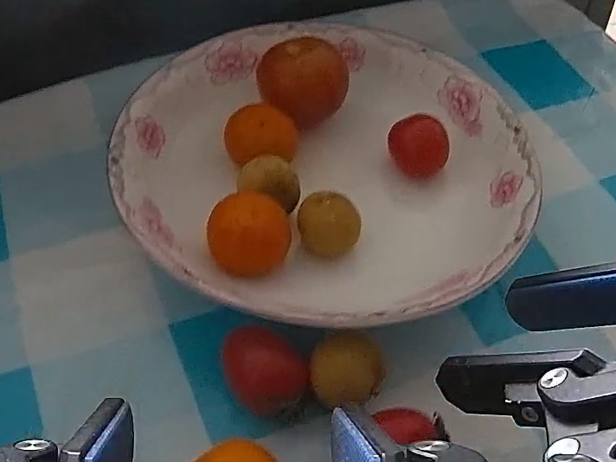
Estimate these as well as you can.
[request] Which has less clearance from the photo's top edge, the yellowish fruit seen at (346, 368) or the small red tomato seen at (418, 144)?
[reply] the small red tomato
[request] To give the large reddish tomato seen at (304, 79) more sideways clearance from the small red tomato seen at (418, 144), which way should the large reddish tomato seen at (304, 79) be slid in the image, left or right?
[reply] left
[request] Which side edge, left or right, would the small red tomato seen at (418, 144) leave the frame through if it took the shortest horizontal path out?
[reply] right
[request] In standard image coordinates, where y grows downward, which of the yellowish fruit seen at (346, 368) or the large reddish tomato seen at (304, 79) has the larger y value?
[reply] the yellowish fruit
